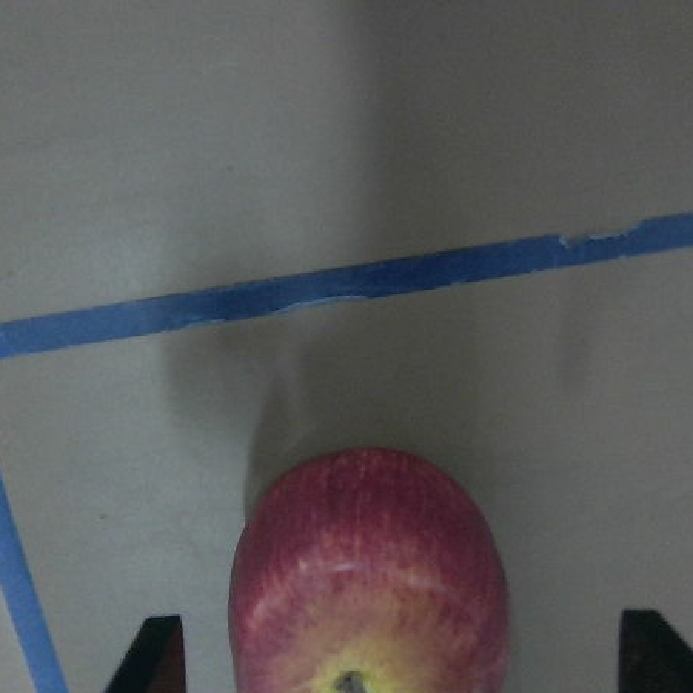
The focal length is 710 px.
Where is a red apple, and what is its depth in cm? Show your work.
Position in the image: (370, 601)
Opposite edges: (230, 593), (505, 593)
Apparent size = 505 - 230 = 275 px
Physical size ≈ 6.7 cm
Depth = focal length * physical size / apparent size = 710 * 6.7 / 275 = 17.3 cm
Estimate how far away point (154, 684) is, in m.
0.125
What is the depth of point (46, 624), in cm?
22.4
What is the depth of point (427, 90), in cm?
18.6
